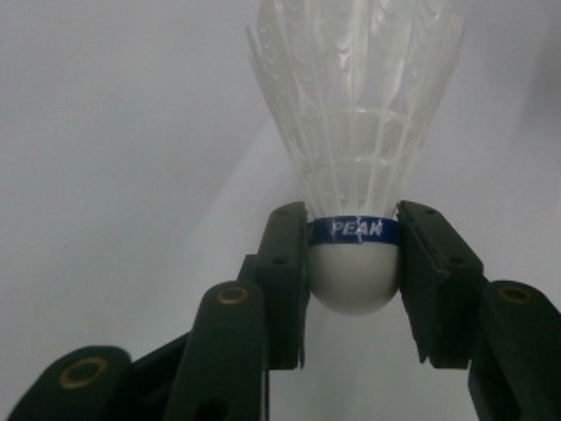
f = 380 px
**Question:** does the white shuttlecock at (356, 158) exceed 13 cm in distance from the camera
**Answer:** no

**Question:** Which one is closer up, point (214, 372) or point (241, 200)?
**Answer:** point (214, 372)

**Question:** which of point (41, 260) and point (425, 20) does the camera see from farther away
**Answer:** point (41, 260)

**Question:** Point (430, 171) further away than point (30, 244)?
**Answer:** yes

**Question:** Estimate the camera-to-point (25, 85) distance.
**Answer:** 17.2 cm

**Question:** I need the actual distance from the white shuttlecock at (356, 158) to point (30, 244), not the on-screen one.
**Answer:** 13.7 cm

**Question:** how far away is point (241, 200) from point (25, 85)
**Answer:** 10.3 cm

